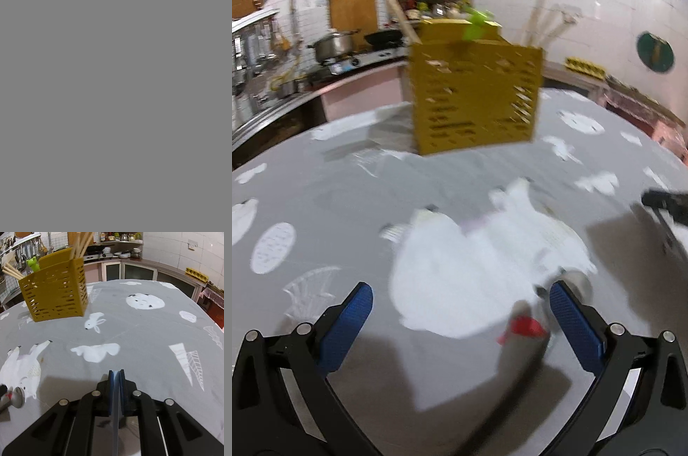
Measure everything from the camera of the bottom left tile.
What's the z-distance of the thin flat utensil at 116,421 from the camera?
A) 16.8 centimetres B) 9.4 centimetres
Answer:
B
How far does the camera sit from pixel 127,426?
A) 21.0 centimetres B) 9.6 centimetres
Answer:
B
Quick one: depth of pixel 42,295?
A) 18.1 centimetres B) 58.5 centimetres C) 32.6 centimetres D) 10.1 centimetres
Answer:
A
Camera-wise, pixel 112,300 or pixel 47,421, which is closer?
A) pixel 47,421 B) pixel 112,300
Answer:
A
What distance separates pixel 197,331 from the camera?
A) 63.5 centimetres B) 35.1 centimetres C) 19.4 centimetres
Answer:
C
